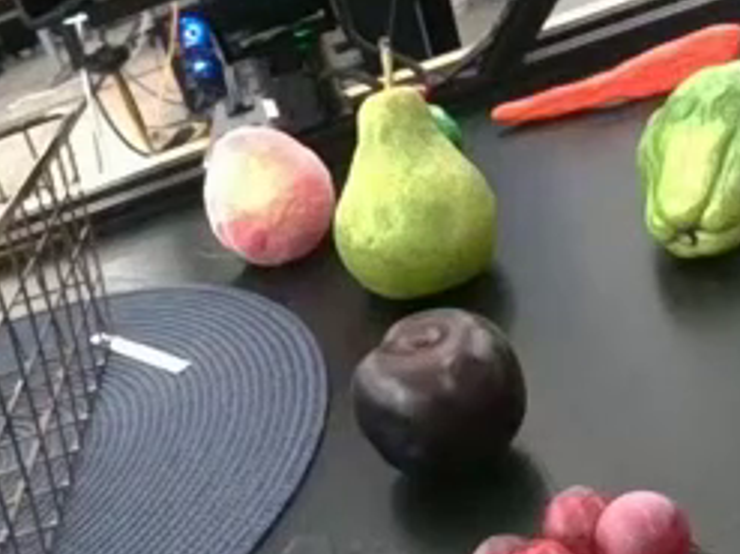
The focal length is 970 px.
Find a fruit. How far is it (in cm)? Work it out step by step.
Pixel: (441, 381)
Edges: (355, 390), (522, 390)
Span in the image = 522 − 355 = 167 px
Actual span ≈ 5.2 cm
Distance from the camera = focal length × actual span / span in the image = 970 × 5.2 / 167 = 30.2 cm
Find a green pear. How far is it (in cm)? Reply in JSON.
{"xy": [414, 223], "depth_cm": 39.3}
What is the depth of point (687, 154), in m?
0.369
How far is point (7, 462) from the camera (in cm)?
40.2
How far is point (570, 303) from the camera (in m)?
0.340
